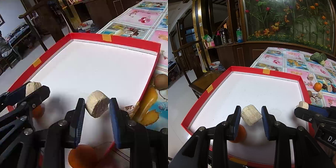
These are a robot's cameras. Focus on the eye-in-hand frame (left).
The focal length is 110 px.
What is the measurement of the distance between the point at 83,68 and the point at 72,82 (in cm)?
3.7

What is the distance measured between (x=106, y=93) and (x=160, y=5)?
1.591ft

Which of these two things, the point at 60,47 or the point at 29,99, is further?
the point at 60,47

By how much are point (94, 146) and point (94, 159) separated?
0.030 meters

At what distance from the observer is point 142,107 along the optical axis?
140 mm

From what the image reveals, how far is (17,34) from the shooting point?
2883 millimetres

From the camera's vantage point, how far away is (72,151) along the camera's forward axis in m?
0.112

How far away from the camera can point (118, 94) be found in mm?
166

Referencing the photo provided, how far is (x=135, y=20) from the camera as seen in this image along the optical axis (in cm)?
30.2

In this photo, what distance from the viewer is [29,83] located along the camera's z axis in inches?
6.19

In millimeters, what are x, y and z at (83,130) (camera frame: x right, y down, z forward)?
(-2, 66, 151)

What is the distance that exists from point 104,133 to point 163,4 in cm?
54.3

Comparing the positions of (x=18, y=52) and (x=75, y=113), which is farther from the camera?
(x=18, y=52)

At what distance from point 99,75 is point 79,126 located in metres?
0.133

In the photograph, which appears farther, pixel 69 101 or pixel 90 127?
pixel 69 101

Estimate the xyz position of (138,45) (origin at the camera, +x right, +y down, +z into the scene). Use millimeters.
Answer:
(107, -75, 197)

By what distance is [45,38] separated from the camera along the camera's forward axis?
3.524 metres

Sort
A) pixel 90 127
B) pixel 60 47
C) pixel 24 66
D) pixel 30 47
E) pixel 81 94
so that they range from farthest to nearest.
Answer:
1. pixel 30 47
2. pixel 24 66
3. pixel 60 47
4. pixel 81 94
5. pixel 90 127

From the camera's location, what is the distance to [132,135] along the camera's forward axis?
0.069 metres

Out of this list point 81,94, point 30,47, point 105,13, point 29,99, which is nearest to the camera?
point 29,99

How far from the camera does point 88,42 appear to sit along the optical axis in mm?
295

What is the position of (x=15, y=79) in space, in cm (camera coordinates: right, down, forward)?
(-168.5, -7.5, 242.7)

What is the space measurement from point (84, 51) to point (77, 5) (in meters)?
1.953
